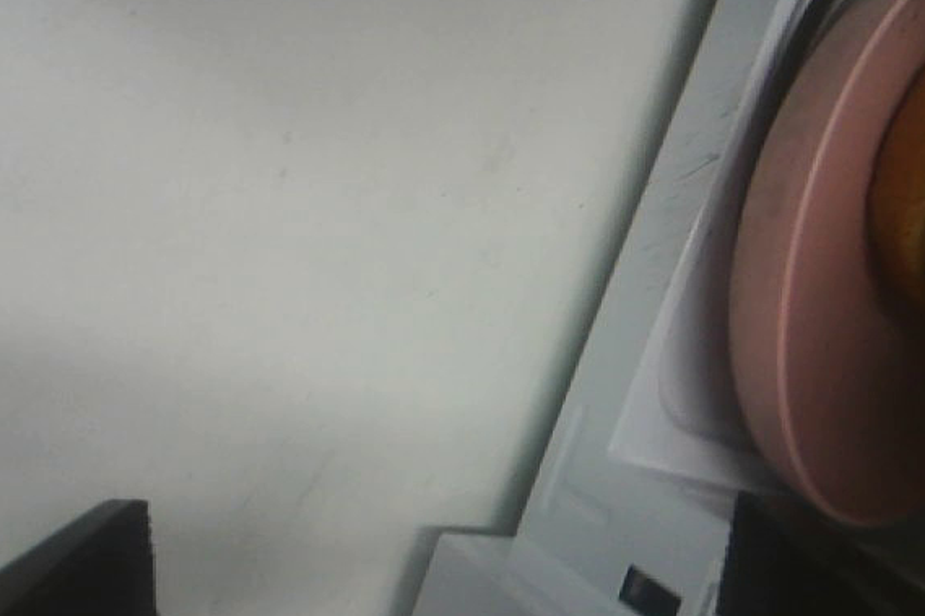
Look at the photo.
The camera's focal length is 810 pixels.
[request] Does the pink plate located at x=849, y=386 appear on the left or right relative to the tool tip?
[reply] Right
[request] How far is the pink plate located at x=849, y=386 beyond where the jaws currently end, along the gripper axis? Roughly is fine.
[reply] 7 in
